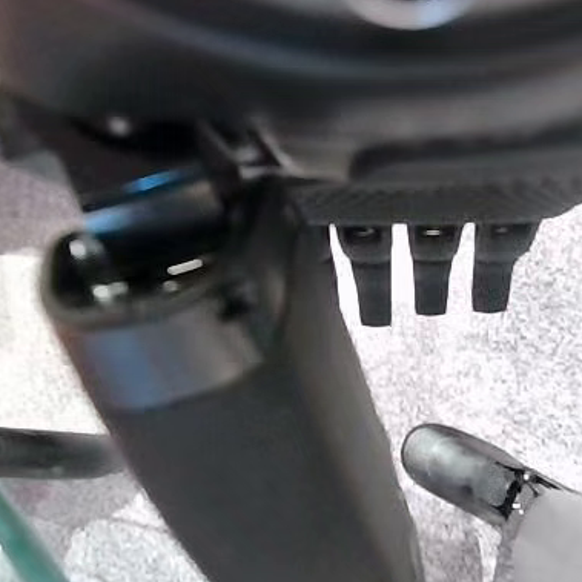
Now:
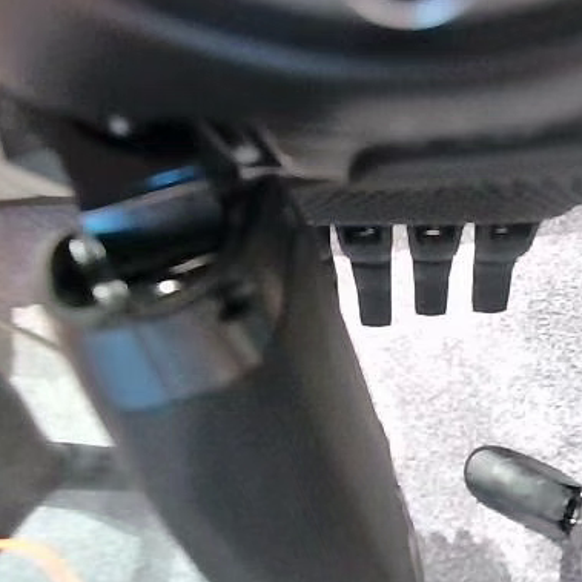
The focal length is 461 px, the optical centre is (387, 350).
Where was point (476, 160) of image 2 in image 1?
on the gripper
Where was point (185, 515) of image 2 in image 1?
on the gripper
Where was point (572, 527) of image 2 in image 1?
[511, 513]
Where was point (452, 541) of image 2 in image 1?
hidden
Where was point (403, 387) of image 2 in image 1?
hidden
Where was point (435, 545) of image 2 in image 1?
hidden
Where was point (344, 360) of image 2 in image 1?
on the gripper
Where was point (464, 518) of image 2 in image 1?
hidden
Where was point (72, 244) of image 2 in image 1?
on the gripper
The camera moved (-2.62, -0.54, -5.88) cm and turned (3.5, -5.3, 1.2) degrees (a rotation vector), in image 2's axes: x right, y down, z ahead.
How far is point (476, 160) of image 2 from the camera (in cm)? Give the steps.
Match in image 1: it moves with the camera, so can't triangulate
Estimated depth ≈ 6.2 cm
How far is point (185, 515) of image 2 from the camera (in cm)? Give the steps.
Match in image 1: it moves with the camera, so can't triangulate
Estimated depth ≈ 6.9 cm
